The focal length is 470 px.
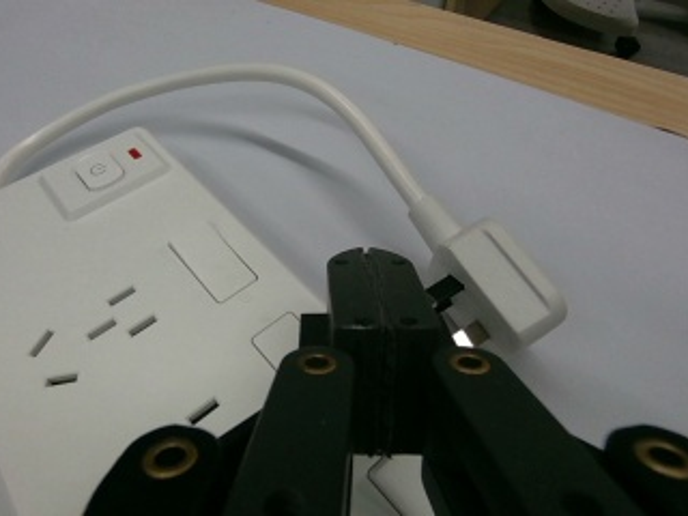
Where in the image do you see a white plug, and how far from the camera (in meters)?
(506, 287), 0.122 meters

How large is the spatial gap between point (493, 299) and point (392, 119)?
0.127 m

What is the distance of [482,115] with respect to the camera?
0.736 feet

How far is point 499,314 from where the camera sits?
12.0 cm

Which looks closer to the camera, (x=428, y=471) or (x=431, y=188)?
(x=428, y=471)

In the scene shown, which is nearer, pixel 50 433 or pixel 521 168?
pixel 50 433

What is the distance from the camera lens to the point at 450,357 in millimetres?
73

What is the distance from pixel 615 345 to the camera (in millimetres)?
151

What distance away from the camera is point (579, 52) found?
0.303 metres

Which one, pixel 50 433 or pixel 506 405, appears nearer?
pixel 506 405

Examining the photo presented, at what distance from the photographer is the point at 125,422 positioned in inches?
4.26

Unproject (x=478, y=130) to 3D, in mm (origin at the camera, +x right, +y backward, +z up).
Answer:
(62, -217, 59)

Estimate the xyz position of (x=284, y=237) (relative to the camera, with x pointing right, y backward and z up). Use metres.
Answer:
(-0.023, -0.177, 0.008)

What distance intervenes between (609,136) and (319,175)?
0.134 metres

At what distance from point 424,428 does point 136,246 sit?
0.104m

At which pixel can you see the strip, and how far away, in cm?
[87,321], 12.4 cm

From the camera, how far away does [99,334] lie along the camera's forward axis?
0.122 meters

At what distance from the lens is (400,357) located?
0.077 meters
